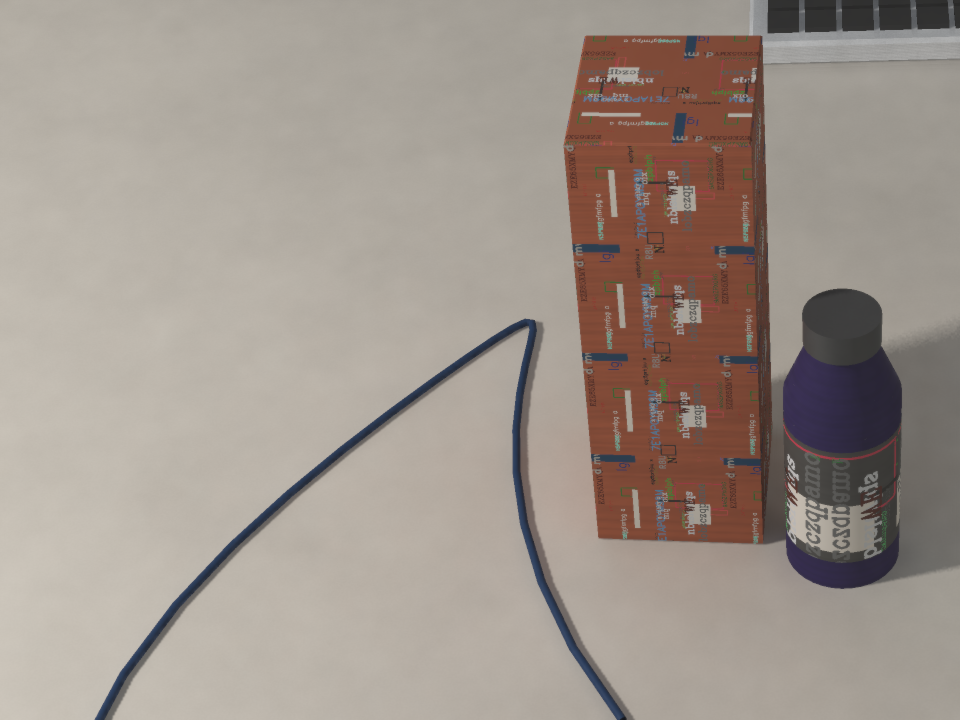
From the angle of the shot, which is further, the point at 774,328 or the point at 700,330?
the point at 774,328

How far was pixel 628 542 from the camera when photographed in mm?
1053

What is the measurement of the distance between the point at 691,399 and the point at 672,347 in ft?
0.090

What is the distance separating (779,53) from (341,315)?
0.925 feet

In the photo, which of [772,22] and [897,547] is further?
[772,22]

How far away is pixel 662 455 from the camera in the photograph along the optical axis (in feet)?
3.344

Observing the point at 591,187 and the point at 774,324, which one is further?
the point at 774,324

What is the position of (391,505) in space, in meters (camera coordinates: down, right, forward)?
(0.062, -0.038, 1.083)

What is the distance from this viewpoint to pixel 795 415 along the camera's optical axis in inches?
38.37

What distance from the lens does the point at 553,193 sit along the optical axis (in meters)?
1.240

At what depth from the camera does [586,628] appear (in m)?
1.018

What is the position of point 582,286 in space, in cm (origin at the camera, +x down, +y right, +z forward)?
(-2.8, 3.9, 96.7)

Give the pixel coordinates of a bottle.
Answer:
[842, 445]

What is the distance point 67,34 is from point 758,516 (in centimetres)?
55.0

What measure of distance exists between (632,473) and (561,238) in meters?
0.213

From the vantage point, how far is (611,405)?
100.5cm

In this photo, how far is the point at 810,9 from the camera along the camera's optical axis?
131.4 cm

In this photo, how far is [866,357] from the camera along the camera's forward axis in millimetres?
955
